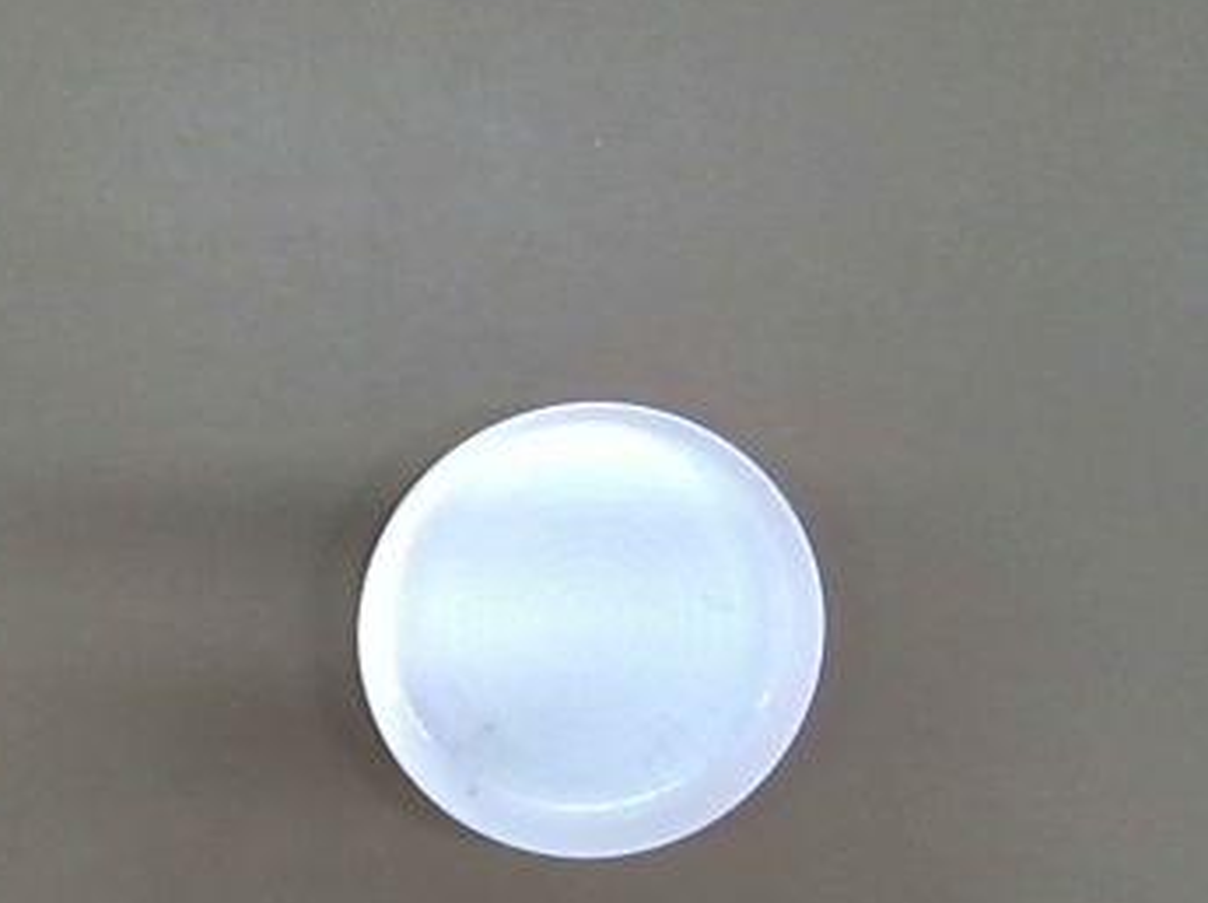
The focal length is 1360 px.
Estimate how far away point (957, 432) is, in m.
0.546
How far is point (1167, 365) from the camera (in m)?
0.543
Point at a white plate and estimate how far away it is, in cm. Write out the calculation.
Pixel: (589, 596)
Endpoints: (358, 630), (821, 630)
Span in the image = 821 - 358 = 463 px
Actual span: about 18.4 cm
Depth = focal length * actual span / span in the image = 1360 * 18.4 / 463 = 54.0 cm
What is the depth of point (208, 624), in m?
0.552
